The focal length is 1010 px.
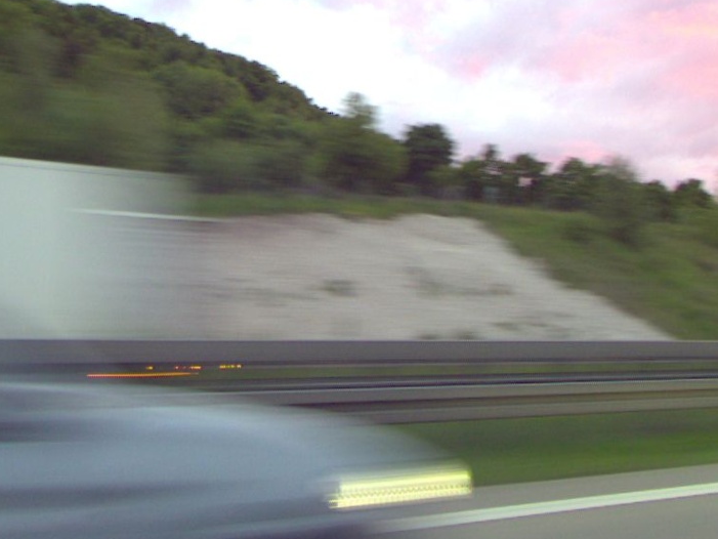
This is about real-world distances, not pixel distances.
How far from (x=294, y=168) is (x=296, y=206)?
10324mm

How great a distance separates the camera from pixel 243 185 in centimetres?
6643

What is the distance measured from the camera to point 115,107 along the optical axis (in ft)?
159

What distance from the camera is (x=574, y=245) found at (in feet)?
221

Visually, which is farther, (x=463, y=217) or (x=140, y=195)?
(x=463, y=217)

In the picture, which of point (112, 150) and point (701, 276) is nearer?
point (112, 150)

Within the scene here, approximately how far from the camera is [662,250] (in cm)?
7182

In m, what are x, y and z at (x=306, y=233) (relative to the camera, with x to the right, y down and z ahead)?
(-3.06, -1.93, 56.21)

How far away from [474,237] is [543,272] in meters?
5.24

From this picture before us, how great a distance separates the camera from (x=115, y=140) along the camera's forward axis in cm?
4900

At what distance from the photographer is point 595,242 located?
70.1 metres

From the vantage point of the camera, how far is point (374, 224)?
61110mm

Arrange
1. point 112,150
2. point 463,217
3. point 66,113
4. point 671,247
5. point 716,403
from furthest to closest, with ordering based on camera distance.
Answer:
point 671,247 > point 463,217 > point 66,113 > point 112,150 > point 716,403

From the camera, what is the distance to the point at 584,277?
61944mm

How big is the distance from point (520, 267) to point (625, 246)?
42.3 feet

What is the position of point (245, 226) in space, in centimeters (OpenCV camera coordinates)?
(-273, -96, 2356)

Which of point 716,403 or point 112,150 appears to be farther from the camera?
point 112,150

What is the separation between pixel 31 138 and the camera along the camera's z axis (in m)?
43.4

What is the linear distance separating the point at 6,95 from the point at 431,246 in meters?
25.7

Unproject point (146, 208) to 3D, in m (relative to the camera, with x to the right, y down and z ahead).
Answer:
(-3.66, -1.00, 17.05)

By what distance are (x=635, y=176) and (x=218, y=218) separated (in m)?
59.2

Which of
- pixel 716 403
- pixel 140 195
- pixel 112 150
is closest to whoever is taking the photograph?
pixel 716 403

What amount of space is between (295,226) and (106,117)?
13.9 metres
